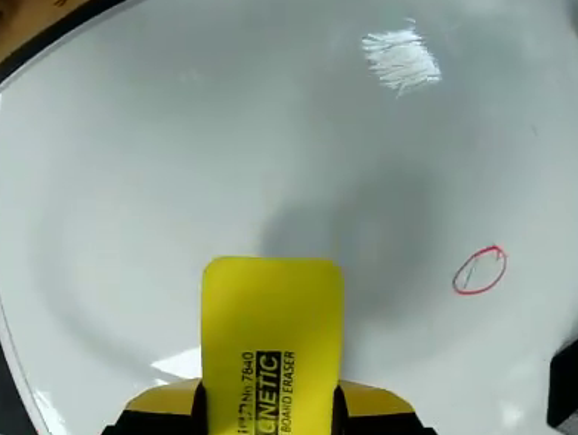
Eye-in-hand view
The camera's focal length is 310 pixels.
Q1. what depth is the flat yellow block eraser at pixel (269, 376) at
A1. 8.6 cm

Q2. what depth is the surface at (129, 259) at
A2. 17.0 cm

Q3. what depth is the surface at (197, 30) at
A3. 19.9 cm

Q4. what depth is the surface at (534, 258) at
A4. 17.3 cm

